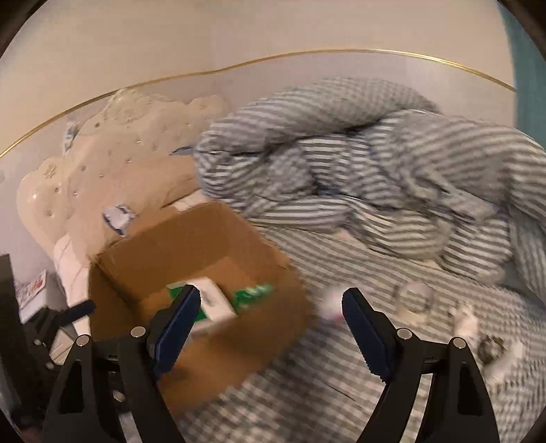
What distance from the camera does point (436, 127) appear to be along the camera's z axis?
285mm

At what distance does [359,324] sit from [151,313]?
0.417 metres

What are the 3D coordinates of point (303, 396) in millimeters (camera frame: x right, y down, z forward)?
(43, 248, 229)

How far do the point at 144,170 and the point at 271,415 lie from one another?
0.964 m

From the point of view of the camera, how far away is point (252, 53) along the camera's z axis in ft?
3.862

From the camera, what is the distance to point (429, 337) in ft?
0.853

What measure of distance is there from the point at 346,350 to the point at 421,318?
0.152 metres

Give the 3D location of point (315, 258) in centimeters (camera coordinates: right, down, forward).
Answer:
(9.5, 8.2, 46.9)

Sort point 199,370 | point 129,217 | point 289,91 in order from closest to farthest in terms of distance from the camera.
point 199,370 → point 289,91 → point 129,217

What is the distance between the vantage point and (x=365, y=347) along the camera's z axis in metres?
0.077

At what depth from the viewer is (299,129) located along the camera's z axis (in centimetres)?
43.0

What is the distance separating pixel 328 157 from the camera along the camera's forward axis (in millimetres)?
484

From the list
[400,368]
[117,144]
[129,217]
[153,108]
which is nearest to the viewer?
[400,368]

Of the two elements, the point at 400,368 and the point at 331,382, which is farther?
the point at 331,382

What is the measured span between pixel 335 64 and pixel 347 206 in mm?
1018

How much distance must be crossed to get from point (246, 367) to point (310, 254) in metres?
0.297

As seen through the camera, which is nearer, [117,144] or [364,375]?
[364,375]

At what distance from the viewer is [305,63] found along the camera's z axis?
1.049 m

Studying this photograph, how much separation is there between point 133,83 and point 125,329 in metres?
1.383

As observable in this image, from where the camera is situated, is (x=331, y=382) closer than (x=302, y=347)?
Yes

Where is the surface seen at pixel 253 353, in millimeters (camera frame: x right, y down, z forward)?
(-25, 165, 233)

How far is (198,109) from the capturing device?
132.4 centimetres

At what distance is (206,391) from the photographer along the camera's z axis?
0.671ft
